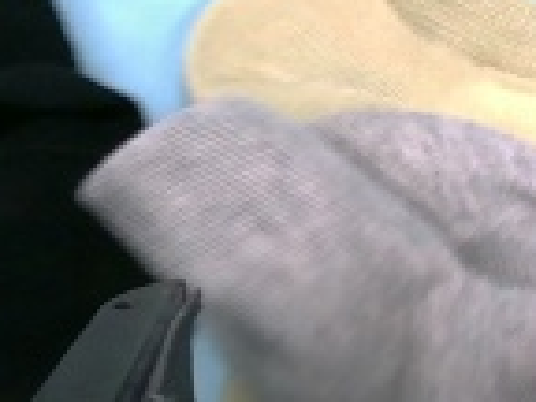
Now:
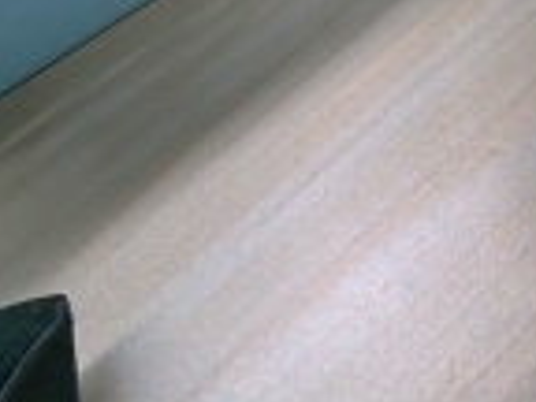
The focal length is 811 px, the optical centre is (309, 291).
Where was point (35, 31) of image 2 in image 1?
out of view
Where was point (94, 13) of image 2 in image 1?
out of view
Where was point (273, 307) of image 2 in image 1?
out of view
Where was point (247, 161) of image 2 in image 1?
out of view
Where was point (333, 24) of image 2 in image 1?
out of view
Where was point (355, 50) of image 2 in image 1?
out of view
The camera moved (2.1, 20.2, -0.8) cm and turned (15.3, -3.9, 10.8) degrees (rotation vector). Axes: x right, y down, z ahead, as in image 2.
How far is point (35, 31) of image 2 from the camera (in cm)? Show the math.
Same point in image 1: out of view, so can't triangulate
Depth by eye ~ 11.6 cm
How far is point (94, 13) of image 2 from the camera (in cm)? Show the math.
Same point in image 1: out of view, so can't triangulate
Depth by eye ~ 12.1 cm
